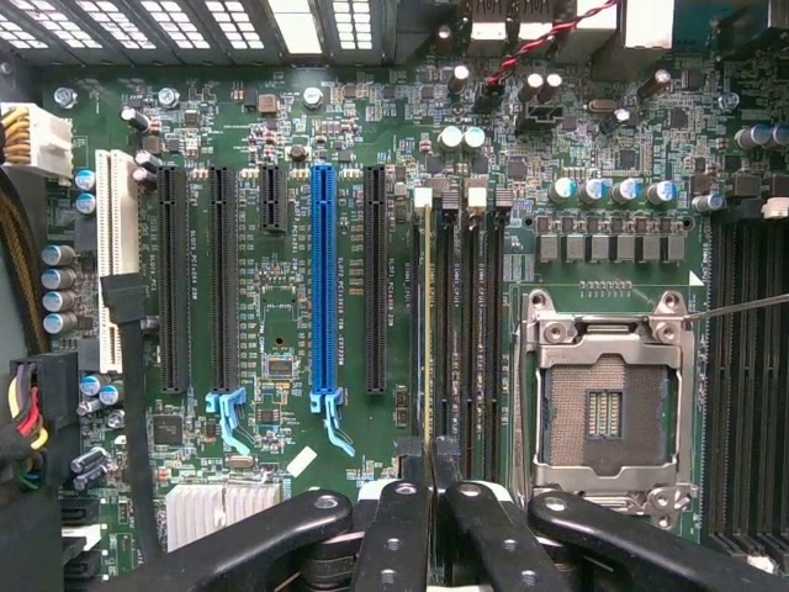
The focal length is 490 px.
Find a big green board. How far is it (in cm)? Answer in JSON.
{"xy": [284, 123], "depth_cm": 19.7}
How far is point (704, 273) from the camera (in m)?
0.201
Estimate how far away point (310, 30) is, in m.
0.171
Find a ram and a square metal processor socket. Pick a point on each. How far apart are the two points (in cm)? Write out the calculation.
Ram: pixel (428, 321), depth ≈ 19.2 cm
Square metal processor socket: pixel (604, 395), depth ≈ 20.0 cm
Difference across the image ≈ 8.0 cm
Depth difference = 20.0 - 19.2 = 0.8 cm
Total distance = √(difference across the image² + depth difference²) = √(8.0² + 0.8²) = 8.0 cm
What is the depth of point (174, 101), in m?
0.196
